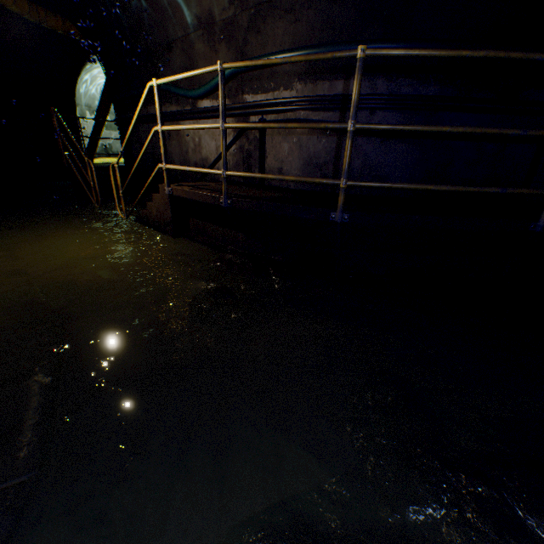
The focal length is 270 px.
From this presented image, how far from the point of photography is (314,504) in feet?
3.92

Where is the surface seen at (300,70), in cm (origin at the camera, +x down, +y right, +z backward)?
(-259, 37, -350)

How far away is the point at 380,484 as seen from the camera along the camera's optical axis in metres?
1.29

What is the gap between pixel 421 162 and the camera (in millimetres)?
3537

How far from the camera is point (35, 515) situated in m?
1.17

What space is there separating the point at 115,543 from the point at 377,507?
111cm

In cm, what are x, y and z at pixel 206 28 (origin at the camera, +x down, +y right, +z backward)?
(-380, -103, -425)

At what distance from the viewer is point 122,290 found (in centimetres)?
304

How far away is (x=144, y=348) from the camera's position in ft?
7.11

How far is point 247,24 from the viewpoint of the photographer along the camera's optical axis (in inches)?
148

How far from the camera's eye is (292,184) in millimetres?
4094

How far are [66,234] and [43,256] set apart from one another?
3.87ft

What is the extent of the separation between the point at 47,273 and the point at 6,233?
2467 millimetres

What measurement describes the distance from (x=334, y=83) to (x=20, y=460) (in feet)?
14.2

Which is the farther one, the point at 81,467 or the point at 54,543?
the point at 81,467

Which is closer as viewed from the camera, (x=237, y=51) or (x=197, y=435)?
(x=197, y=435)

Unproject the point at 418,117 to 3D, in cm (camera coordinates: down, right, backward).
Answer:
(-189, 180, -334)

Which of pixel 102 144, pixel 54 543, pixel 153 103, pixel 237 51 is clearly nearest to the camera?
pixel 54 543

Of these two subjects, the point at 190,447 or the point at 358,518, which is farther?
the point at 190,447

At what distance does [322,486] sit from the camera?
129 cm

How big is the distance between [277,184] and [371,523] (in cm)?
400

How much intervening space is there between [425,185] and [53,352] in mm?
3221

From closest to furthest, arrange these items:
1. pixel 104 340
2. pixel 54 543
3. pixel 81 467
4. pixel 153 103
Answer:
pixel 54 543
pixel 81 467
pixel 104 340
pixel 153 103
